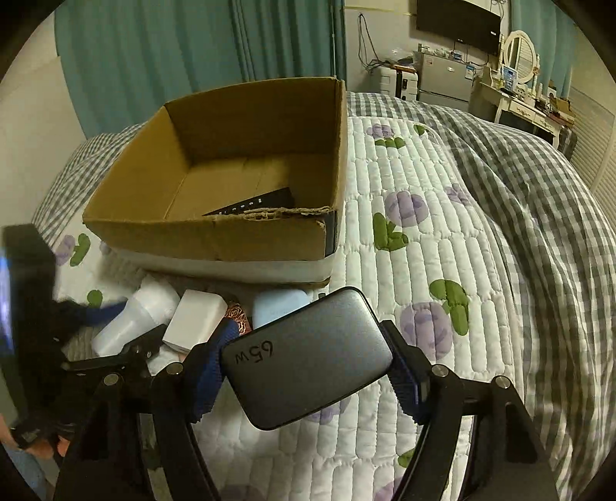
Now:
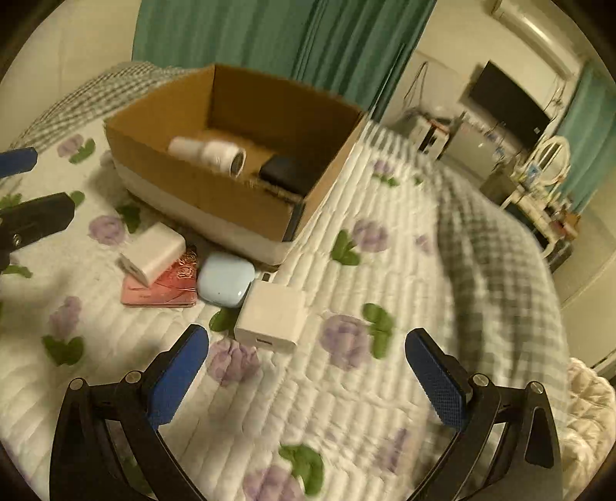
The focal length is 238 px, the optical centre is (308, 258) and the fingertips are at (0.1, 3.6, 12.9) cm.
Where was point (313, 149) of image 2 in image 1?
[308, 143]
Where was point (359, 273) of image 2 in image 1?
[412, 253]
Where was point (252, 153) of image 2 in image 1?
[249, 175]
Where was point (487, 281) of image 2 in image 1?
[530, 207]
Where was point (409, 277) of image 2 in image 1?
[460, 236]
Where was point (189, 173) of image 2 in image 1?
[193, 230]
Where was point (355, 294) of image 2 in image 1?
[417, 277]
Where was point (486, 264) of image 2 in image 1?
[522, 190]
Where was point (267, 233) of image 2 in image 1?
[306, 256]
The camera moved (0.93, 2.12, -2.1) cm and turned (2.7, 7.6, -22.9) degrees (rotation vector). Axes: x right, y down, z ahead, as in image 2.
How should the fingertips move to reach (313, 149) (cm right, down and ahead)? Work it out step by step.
In image 1: (308, 143)
Lens distortion: small
With the camera's turn undone = (308, 143) rotated by (-2.7, -7.6, 22.9) degrees = (319, 159)
Shift in y = 159 - 149 = 10 px
Pixels from centre = 159 - 258 = -99 px
Depth = (focal length * move down - pixels from centre * move ahead) / shift = (238 * 2.12 - (-99) * (-2.1)) / 10 = (504.56 - 207.9) / 10 = 296.66 / 10 = 29.7 cm
Right of the camera ~ 0.7 cm
Down from the camera ~ -14.7 cm
From the fingertips = (right, down, depth) - fingertips = (0.7, -14.7, 29.7) - (0.1, 3.6, 12.9) = (0.6, -18.3, 16.8) cm
Would closing now pinch that exact spot? no
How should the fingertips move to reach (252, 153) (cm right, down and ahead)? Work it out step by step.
In image 1: (249, 175)
Lens distortion: small
With the camera's turn undone = (249, 175) rotated by (-2.7, -7.6, 22.9) degrees = (252, 162)
Shift in y = 162 - 153 = 9 px, too small to triangulate
Estimated depth ~ 30.1 cm
Right of the camera ~ -7.7 cm
Down from the camera ~ -14.5 cm
From the fingertips = (right, down, depth) - fingertips = (-7.7, -14.5, 30.1) - (0.1, 3.6, 12.9) = (-7.8, -18.1, 17.2) cm
Would closing now pinch that exact spot? no
